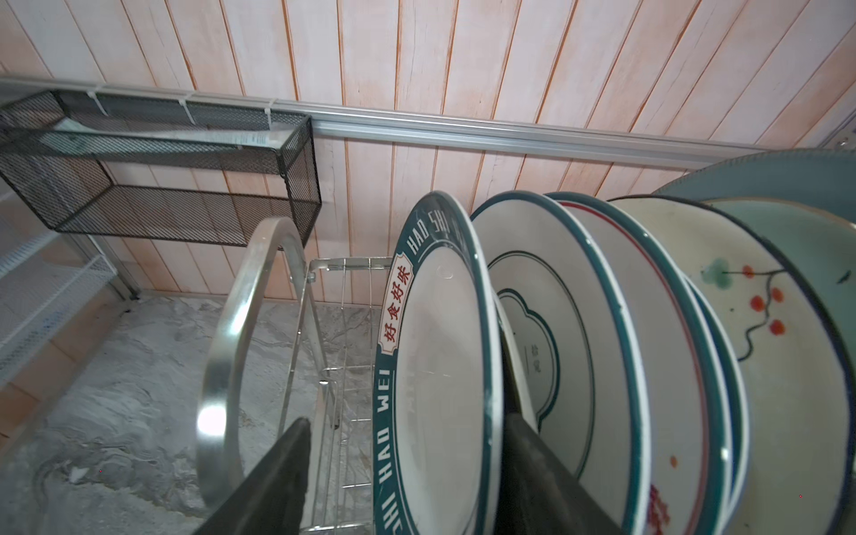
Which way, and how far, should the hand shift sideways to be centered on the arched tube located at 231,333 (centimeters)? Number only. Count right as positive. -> -7.6
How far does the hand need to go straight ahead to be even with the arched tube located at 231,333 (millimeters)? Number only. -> 45
